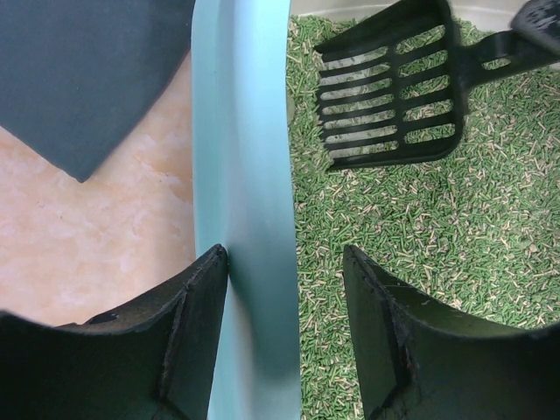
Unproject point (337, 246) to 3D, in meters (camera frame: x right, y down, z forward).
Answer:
(0.040, 0.027, 0.260)

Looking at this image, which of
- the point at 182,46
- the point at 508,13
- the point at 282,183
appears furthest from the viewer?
the point at 508,13

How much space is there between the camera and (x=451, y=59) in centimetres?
18.8

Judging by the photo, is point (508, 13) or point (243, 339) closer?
point (243, 339)

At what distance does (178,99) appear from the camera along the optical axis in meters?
0.260

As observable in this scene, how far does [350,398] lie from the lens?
0.769ft

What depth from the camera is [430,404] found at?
0.217 ft

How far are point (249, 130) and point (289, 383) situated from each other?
8.6 centimetres

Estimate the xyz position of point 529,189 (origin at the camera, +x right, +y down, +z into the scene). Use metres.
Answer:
(0.204, -0.018, 0.281)

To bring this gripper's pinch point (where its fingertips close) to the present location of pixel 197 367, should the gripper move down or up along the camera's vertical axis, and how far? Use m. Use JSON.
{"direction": "down", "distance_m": 0.026}

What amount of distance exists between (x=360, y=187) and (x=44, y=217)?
0.786 ft

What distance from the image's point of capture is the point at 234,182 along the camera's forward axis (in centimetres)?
12.4

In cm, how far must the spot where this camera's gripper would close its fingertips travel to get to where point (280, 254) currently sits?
3.9

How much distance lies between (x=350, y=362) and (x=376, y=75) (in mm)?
206

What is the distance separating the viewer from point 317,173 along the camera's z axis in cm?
26.6

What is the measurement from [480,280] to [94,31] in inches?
12.84

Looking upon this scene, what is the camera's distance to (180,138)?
261mm

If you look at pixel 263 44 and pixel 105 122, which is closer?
pixel 263 44

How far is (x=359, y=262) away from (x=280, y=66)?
7.2cm

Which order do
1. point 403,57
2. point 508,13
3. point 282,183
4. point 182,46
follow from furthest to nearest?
point 508,13
point 182,46
point 403,57
point 282,183

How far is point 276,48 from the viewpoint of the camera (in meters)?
0.110

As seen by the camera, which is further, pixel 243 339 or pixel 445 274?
pixel 445 274

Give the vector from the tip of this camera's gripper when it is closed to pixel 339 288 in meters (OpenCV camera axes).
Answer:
(0.040, 0.039, 0.106)

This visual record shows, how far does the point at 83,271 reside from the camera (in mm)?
255

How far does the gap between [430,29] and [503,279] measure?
0.195m

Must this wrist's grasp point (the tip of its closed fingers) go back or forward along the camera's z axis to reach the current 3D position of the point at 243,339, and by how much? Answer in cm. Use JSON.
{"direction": "back", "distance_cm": 2.5}

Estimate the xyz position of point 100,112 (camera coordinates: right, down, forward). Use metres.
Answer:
(-0.128, -0.068, 0.236)
